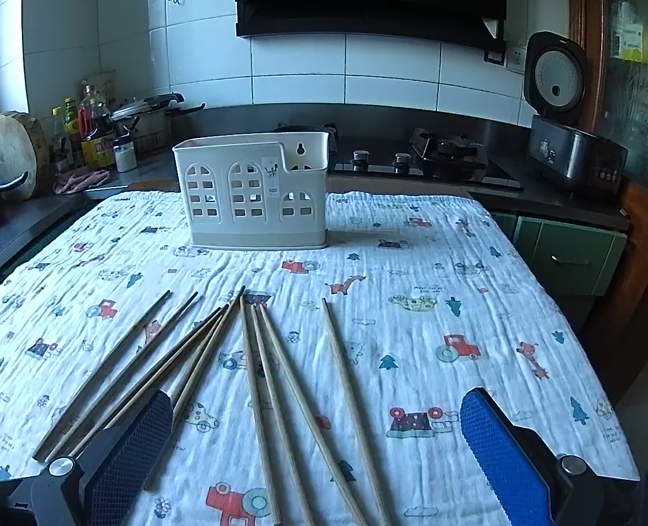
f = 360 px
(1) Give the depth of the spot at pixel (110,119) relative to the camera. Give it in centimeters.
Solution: 92.9 cm
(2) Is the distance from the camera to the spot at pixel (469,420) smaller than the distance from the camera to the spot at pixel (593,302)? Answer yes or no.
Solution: yes
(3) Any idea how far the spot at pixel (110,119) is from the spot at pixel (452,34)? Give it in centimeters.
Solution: 114.6 cm
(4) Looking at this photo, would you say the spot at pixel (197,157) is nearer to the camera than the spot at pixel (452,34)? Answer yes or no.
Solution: yes
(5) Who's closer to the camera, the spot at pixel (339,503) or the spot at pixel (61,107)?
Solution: the spot at pixel (339,503)
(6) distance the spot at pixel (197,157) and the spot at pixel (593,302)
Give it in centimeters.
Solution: 112.2 cm
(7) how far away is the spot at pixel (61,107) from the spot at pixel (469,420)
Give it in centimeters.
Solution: 134.4 cm
